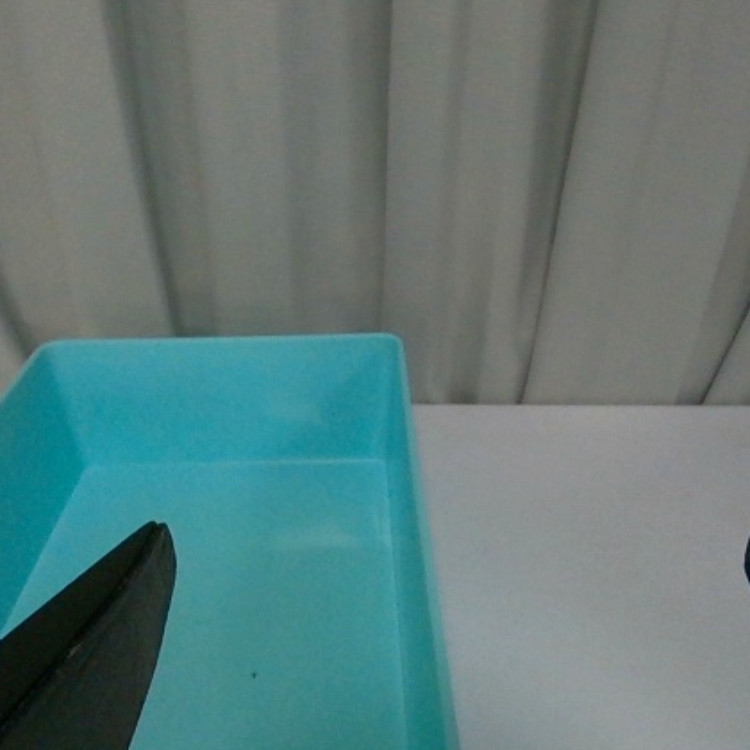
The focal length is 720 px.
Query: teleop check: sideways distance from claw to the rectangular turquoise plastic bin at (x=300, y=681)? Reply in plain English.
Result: Compared with the fingertips, the rectangular turquoise plastic bin sits off to the side by 0.051 m left.
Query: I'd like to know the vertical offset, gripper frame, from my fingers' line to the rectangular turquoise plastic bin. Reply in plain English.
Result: Measured in the wrist cam image, the rectangular turquoise plastic bin's vertical distance from the end effector's aim line is 0.245 m down.
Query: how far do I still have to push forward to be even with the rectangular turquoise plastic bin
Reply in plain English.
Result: Projected onto the approach axis, the distance from the fingertips to the rectangular turquoise plastic bin comes to 0.159 m.
